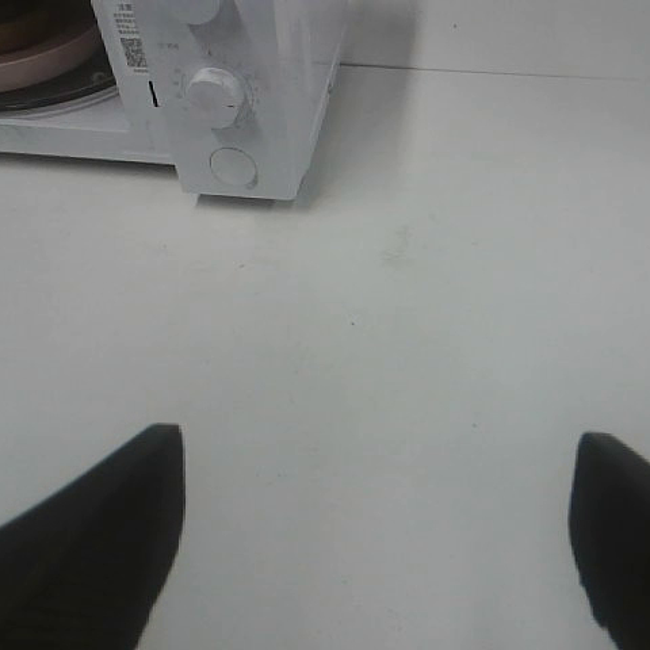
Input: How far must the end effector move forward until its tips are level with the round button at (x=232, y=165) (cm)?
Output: 41.5 centimeters
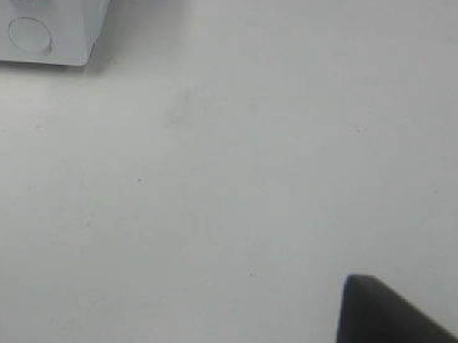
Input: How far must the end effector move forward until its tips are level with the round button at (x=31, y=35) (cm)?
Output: 41.5 centimeters
